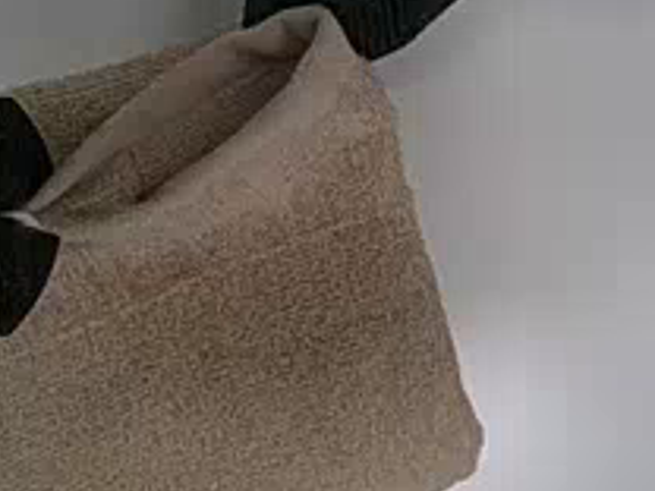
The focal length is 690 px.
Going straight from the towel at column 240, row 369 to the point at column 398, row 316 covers 61 mm.
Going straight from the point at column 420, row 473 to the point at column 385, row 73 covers 152 mm.
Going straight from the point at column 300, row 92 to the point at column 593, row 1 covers 166 mm.
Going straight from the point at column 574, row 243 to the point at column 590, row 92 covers 71 mm.
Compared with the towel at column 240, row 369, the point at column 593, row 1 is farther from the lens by 48 mm.
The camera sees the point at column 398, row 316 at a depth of 259 mm.
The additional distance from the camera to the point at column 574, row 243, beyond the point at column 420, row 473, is 76 mm.
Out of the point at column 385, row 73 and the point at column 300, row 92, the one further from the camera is the point at column 385, row 73.
